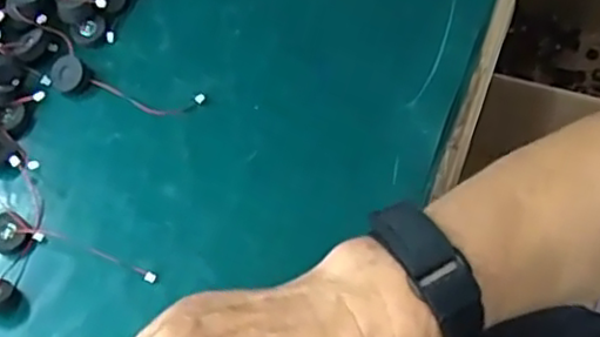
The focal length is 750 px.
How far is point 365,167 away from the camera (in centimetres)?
41.4

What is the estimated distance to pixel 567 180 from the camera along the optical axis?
0.332 m

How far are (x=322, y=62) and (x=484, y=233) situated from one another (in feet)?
0.562

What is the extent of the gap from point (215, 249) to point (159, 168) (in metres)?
0.058

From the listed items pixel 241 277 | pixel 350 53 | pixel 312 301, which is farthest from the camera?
pixel 350 53

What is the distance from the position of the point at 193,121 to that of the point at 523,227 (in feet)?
0.639

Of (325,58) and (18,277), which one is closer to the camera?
(18,277)

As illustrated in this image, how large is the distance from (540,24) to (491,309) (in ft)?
3.801

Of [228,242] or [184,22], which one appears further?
[184,22]

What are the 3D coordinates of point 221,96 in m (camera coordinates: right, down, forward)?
(-0.046, -0.041, 0.435)

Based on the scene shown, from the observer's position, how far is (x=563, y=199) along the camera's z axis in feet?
1.079

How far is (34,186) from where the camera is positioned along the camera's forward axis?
41.1cm

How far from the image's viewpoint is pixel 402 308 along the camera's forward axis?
30.8 cm

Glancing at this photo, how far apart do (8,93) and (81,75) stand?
4.2cm

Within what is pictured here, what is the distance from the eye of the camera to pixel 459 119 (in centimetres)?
43.2

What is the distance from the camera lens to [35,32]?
44.4 cm

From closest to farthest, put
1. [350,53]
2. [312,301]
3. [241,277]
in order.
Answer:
1. [312,301]
2. [241,277]
3. [350,53]

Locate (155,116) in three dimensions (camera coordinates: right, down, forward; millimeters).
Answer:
(-83, -29, 429)

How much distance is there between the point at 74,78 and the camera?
1.421 feet

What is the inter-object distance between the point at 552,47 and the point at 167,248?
3.814ft

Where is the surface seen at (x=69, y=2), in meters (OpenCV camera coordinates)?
(-0.134, -0.097, 0.439)

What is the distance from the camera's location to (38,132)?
42.2 centimetres
